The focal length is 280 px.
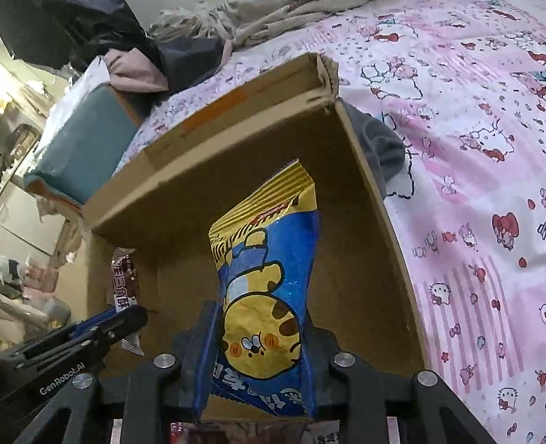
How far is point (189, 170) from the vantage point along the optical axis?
21.5cm

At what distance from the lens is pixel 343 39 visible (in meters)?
0.495

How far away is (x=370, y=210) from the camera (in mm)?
240

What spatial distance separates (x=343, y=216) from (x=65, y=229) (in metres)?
2.872

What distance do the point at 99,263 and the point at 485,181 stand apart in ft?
1.328

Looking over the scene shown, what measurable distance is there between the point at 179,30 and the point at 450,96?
3.217 feet

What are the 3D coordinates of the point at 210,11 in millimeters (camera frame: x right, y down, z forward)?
(-259, -955, 965)

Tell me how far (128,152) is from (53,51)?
2.735ft

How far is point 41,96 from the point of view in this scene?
6.631 feet

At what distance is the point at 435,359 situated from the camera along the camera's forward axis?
16.9 centimetres

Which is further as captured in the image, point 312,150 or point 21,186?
point 21,186

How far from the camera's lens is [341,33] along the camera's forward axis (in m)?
0.520

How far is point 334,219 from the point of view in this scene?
0.254m

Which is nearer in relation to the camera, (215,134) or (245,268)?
(245,268)

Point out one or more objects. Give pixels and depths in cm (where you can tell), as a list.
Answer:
- blue-and-yellow cat-print snack bag (265, 271): 10.2 cm
- pink cartoon sheet (514, 189)

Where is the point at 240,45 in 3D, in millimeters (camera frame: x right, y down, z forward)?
(-103, -616, 824)

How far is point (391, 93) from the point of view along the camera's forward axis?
0.330 m

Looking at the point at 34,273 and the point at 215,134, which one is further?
the point at 34,273
